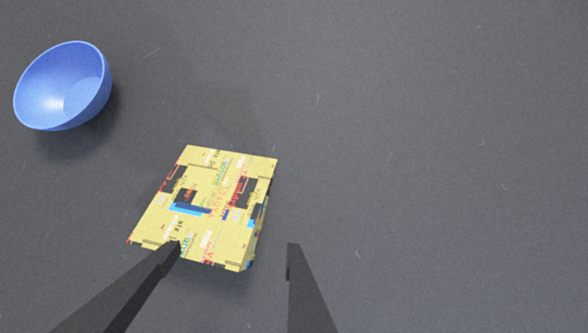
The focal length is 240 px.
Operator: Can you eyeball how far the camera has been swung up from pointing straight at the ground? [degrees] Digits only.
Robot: 18
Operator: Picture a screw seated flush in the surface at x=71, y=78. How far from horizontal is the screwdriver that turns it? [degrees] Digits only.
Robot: 53
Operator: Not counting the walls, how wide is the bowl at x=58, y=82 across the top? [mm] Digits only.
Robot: 92
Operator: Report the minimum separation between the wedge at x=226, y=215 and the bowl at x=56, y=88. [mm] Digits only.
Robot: 90
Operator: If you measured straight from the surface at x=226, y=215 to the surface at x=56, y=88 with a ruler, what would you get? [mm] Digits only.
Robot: 244
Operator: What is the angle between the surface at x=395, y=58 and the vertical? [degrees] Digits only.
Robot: 90
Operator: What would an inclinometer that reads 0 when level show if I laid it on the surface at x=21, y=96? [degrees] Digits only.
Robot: 78
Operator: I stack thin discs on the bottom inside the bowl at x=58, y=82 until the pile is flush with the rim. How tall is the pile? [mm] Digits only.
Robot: 26
